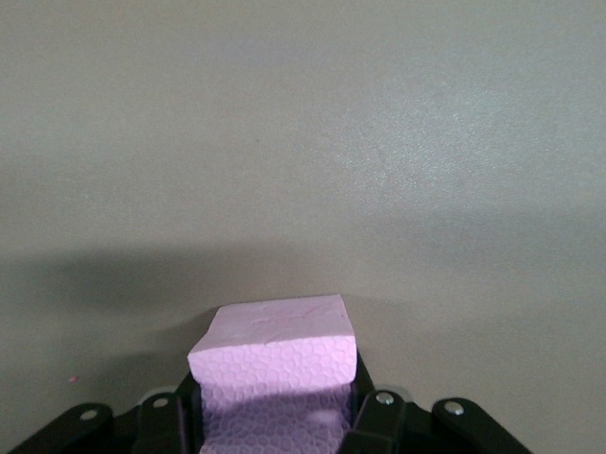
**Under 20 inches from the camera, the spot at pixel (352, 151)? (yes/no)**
yes

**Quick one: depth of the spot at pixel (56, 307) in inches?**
7.2 inches

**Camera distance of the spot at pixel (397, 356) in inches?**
7.6 inches

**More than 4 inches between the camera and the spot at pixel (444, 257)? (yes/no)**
yes

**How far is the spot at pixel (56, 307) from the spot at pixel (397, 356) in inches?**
6.9 inches

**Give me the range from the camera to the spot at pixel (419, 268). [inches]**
7.6 inches

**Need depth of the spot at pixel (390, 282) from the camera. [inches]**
7.6 inches

